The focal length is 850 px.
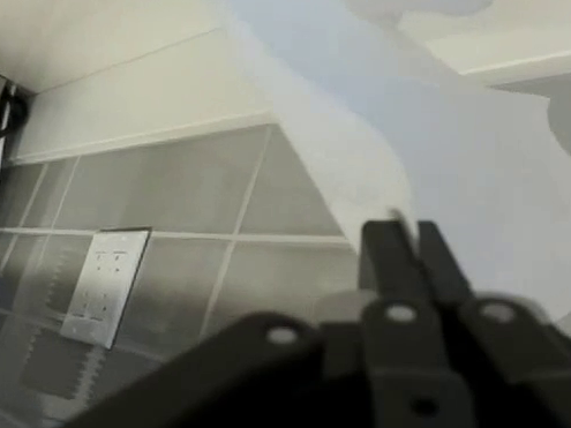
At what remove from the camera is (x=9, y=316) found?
1.034 m

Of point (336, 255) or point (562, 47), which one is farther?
point (336, 255)

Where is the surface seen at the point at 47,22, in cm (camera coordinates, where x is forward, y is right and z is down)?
(95.4, -27.4, -22.1)

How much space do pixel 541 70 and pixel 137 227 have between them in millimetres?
459

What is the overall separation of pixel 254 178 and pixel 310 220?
97 mm

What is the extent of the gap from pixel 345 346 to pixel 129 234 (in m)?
0.754

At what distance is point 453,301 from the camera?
13.7 cm

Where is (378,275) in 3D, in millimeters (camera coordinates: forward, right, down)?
(146, 16, 10)

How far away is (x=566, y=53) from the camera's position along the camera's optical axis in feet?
1.686

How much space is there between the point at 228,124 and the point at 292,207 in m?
0.154

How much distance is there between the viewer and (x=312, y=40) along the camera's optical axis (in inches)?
6.80

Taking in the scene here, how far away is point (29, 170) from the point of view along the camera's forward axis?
3.798ft

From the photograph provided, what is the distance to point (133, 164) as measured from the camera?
0.911 metres

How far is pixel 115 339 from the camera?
31.81 inches

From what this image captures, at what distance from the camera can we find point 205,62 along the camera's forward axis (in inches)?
33.59

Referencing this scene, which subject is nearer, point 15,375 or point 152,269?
point 152,269

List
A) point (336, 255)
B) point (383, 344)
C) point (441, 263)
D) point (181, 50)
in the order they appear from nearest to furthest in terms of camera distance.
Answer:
point (383, 344), point (441, 263), point (336, 255), point (181, 50)
